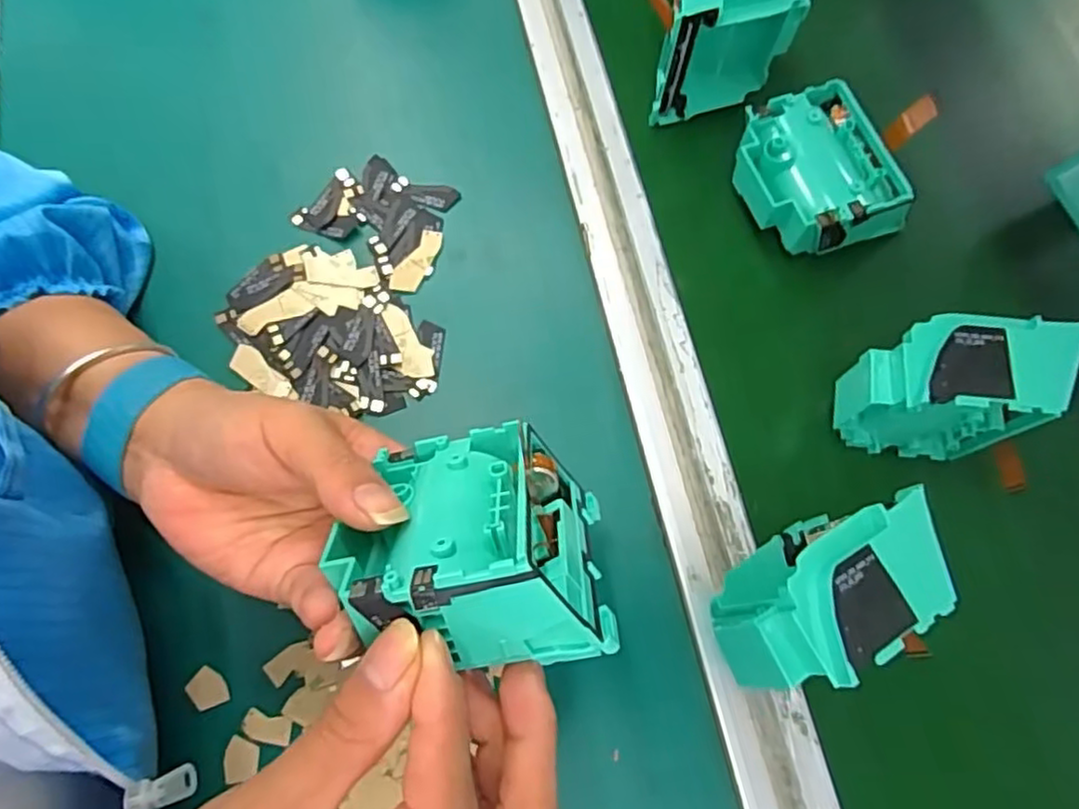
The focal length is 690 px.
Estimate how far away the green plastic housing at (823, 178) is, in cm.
34.9
